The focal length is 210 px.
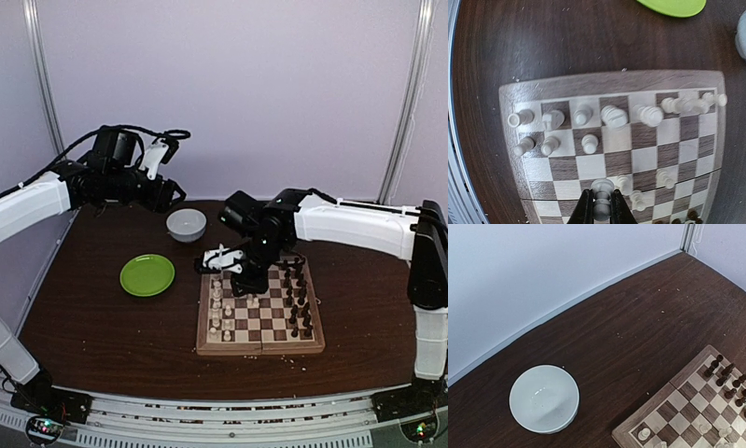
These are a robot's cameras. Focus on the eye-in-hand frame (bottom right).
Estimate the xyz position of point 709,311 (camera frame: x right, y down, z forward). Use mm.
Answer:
(305, -71, 510)

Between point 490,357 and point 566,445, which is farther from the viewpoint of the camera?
point 490,357

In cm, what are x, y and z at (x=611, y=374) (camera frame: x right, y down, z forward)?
(2.8, 7.7, 40.9)

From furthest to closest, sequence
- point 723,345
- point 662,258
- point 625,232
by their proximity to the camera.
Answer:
point 662,258 → point 625,232 → point 723,345

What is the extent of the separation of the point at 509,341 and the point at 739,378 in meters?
0.520

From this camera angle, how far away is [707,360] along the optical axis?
0.392 metres

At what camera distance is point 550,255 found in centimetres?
43.4

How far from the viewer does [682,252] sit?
70.4 cm

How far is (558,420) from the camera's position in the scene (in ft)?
1.088

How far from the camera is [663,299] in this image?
1.770 ft

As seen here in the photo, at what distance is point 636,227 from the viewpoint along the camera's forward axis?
21.14 inches

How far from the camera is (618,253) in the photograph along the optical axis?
56.1 centimetres

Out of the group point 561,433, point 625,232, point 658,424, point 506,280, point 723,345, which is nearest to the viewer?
point 658,424

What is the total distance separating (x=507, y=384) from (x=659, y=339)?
1.138ft

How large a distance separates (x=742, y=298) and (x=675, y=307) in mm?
264

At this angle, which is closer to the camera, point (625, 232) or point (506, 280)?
point (506, 280)

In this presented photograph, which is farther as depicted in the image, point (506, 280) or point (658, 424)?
point (506, 280)

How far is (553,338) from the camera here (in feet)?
1.543

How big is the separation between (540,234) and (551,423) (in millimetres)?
360

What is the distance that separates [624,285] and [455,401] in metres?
0.525

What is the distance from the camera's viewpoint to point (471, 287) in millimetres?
354

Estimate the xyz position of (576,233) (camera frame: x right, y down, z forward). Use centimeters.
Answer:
(-4.8, -23.2, 43.5)

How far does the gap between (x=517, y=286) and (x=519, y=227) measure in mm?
132
